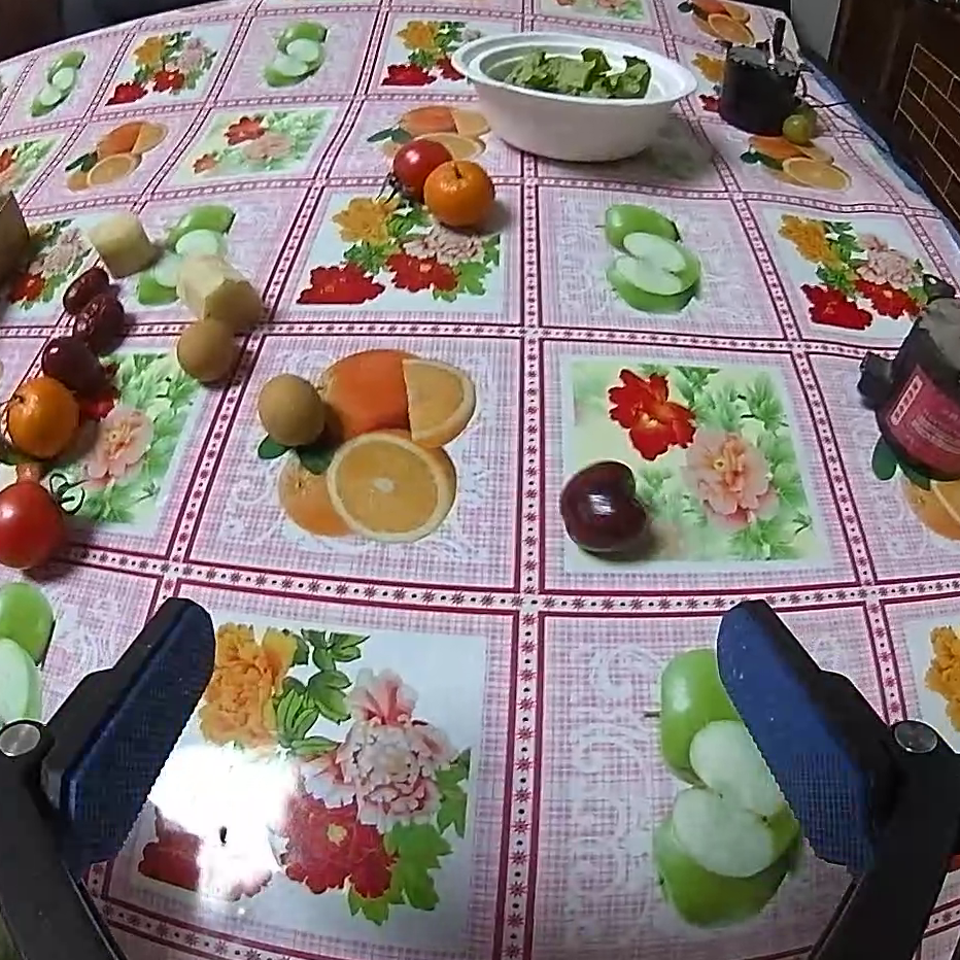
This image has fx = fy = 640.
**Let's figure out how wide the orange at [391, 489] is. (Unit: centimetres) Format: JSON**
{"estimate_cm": 4.8}

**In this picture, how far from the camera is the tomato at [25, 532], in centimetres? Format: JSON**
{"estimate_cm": 18.9}

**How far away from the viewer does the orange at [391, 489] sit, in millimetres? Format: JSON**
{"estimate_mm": 224}

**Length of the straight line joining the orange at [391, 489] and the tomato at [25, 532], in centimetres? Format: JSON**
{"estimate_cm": 14.0}

